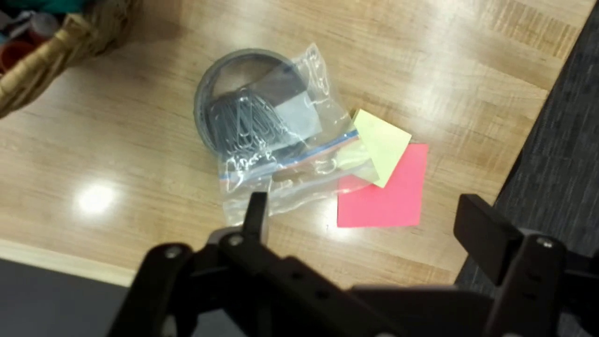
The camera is 28.6 cm above the work surface.
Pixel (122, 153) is 0.0 cm above the work surface.
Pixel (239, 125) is 4.4 cm above the work surface.
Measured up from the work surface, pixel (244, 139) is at 4.8 cm.
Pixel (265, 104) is 3.8 cm above the work surface.
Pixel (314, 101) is 5.1 cm above the work surface.
